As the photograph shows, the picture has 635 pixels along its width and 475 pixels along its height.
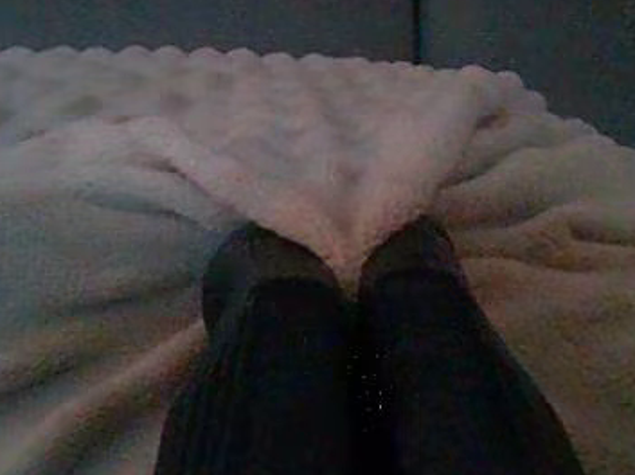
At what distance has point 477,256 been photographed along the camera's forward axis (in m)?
0.110

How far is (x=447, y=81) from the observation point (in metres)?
0.141

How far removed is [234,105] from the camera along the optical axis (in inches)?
5.29

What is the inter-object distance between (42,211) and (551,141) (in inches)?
3.65

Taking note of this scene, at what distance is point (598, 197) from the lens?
12.9cm

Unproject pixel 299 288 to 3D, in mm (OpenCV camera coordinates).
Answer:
(-2, 5, 75)

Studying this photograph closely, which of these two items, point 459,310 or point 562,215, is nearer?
point 459,310

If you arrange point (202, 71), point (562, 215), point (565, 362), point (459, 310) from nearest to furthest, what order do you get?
point (459, 310), point (565, 362), point (562, 215), point (202, 71)

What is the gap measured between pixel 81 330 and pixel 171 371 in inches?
0.60

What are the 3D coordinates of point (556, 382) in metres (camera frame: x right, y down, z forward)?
(0.029, 0.018, 0.092)

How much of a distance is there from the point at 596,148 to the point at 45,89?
114mm

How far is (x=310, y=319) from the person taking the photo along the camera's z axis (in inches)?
2.80

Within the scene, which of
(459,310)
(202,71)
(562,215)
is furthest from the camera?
(202,71)

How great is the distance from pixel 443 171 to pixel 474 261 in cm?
1.4

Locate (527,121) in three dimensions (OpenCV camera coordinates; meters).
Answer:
(0.040, -0.022, 0.140)

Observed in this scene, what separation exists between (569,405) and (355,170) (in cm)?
4.0

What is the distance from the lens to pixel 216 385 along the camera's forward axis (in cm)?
6.7

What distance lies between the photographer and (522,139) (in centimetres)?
13.5

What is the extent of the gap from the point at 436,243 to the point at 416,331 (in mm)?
20

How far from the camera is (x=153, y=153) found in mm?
104

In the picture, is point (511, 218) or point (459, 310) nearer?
point (459, 310)

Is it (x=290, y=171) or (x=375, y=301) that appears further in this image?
(x=290, y=171)

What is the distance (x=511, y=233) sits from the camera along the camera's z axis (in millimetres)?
114
